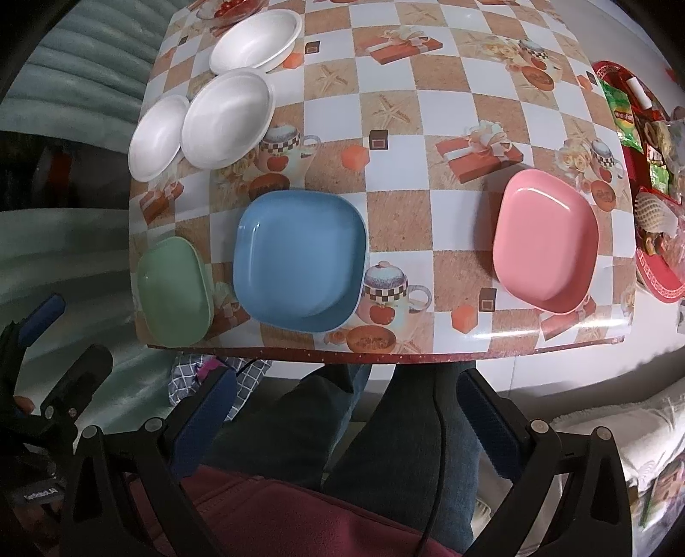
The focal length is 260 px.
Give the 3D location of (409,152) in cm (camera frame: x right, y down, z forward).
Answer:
(7.1, -14.6, 24.3)

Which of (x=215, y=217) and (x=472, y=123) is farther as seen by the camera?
(x=215, y=217)

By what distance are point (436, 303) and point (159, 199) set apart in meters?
0.41

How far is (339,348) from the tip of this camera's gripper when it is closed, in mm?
162

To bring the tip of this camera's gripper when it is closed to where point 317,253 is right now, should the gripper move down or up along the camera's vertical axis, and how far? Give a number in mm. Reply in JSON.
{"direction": "up", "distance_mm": 76}

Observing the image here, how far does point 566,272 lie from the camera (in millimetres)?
218

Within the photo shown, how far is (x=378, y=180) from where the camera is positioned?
0.26 m

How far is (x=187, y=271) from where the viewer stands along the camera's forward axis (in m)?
0.31

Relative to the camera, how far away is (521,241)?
0.23 metres

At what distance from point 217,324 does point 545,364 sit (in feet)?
3.40

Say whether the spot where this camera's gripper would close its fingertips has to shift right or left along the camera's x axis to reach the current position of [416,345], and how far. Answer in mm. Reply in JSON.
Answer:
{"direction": "right", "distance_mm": 78}

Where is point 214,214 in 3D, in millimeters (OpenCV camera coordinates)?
(-164, -99, 298)

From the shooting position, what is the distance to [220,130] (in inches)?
10.93

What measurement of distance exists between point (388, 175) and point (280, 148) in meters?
0.13

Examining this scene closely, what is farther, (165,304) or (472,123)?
(165,304)

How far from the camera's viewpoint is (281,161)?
0.27 m

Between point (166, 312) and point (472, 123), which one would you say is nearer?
point (472, 123)

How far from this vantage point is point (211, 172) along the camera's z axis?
0.29 m

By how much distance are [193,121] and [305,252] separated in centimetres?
26.0

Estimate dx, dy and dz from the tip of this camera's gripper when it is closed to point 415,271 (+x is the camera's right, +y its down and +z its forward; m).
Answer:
(0.073, -0.057, 0.133)

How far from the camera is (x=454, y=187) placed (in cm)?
24.0

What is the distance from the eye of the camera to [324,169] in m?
0.26

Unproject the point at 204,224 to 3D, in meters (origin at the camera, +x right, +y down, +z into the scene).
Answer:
(-0.182, -0.088, 0.302)

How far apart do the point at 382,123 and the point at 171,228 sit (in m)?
0.31

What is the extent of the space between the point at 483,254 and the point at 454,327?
0.08 meters
